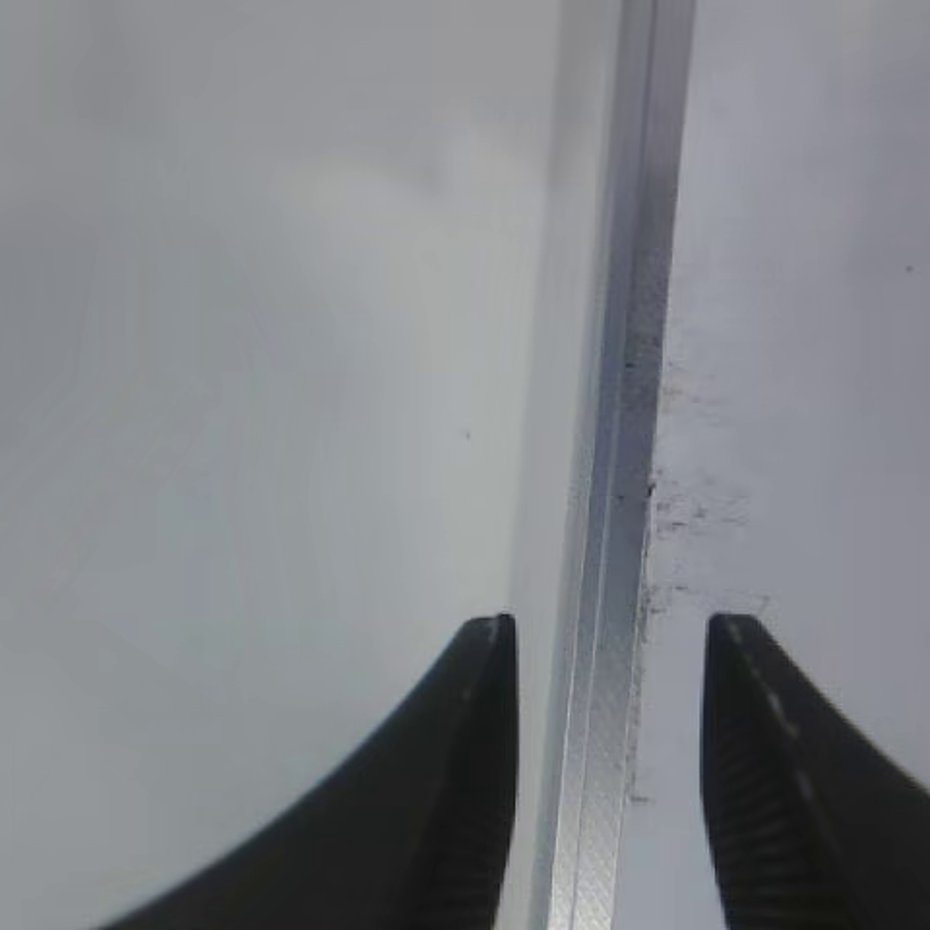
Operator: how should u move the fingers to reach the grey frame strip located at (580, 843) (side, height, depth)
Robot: 7 mm to the left, 104 mm down, 86 mm forward.
